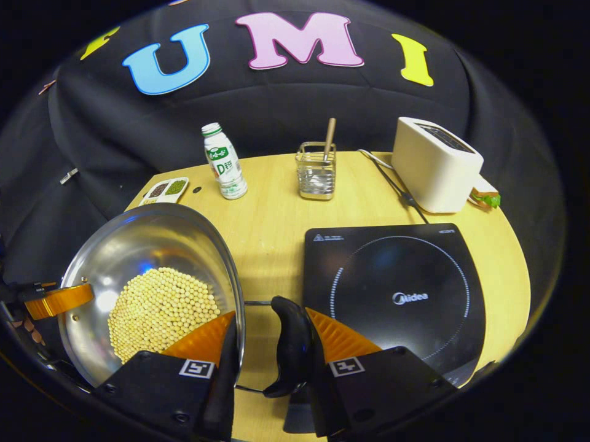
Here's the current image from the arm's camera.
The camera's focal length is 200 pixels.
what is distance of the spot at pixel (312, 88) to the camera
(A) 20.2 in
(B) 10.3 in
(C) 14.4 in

A

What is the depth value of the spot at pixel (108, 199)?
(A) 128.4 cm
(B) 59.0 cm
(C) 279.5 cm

B

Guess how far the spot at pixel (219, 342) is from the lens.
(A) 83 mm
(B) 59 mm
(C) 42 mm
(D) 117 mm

A

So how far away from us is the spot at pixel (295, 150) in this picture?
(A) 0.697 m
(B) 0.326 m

A

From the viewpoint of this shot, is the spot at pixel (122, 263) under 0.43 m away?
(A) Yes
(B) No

A

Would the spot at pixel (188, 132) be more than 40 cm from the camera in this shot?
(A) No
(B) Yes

B

